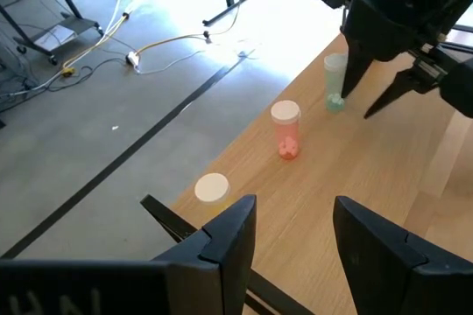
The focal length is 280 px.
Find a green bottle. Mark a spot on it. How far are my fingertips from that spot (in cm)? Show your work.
Where the fingertips would meet: at (296, 209), depth: about 11.0 cm
Green bottle: at (335, 82), depth: about 32.7 cm
Ahead = object depth - fingertip depth = 32.7 - 11.0 = 21.7 cm
Right of the fingertips: about 6.5 cm
Down from the fingertips: about -10.9 cm
Total distance = sqrt(ahead^2 + right^2 + down^2) = sqrt(21.7^2 + 6.5^2 + (-10.9)^2) = 25.1 cm
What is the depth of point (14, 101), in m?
2.404
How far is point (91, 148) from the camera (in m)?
1.904
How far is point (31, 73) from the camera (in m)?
2.687
